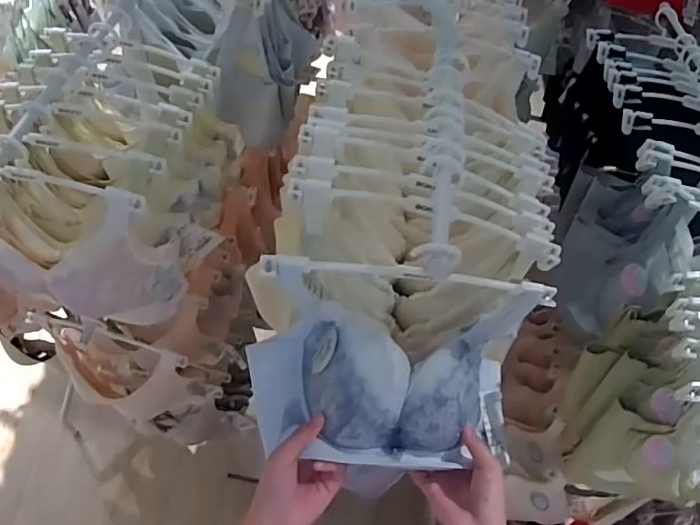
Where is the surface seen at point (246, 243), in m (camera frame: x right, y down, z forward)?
(-0.190, -0.036, 1.034)

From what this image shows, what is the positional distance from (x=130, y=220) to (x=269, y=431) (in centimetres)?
25.0

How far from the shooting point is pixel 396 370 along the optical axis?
1.685 feet

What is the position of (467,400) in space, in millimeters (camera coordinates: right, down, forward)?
(118, 131, 532)

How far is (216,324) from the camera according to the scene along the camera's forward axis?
0.926 metres

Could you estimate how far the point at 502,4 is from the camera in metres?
0.800

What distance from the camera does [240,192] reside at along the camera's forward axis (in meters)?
0.976

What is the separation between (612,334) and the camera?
61.8 cm

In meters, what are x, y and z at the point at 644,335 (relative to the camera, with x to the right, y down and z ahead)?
(0.338, 0.075, 0.573)

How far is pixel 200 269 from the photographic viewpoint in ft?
2.843

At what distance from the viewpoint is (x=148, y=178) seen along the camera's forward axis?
1.806ft

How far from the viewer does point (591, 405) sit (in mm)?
615

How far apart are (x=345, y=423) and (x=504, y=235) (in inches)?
9.18

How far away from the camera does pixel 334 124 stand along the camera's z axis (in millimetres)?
576
